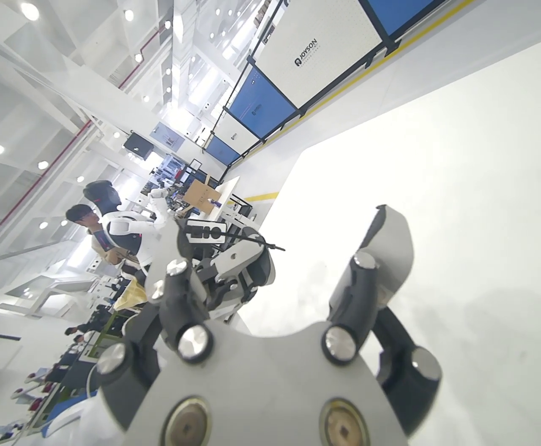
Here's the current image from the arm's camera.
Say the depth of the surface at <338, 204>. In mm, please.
423 mm

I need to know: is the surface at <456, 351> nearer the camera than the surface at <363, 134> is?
yep

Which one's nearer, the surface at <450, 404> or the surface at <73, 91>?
the surface at <450, 404>

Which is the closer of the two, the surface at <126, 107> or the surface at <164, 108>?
the surface at <126, 107>

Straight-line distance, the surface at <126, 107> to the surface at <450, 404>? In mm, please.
4951 mm

